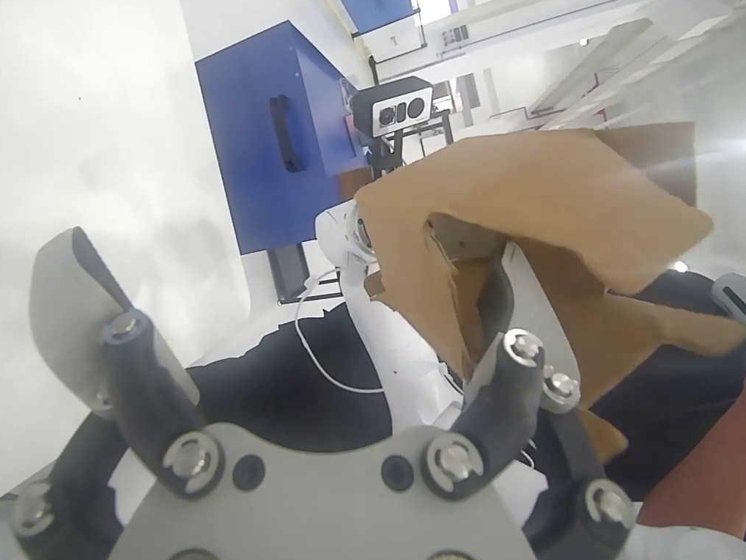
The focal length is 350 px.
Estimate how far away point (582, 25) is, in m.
4.846
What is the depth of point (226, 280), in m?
0.561
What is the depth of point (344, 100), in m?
1.016
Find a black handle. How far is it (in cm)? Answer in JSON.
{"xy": [294, 164], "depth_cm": 64.1}
